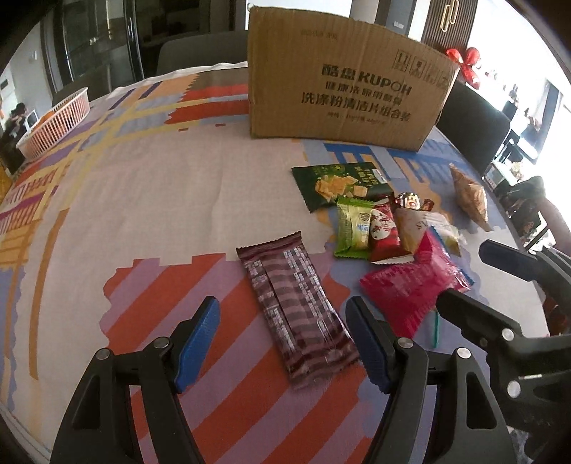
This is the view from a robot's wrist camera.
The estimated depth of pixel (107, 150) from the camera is 0.217 m.
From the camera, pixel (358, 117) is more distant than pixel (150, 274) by 0.067 m.
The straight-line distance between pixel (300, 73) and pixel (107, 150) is 0.274 m.
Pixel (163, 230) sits 0.156 m from the camera.
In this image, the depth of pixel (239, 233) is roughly 0.159 m.
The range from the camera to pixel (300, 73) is 0.158 m.
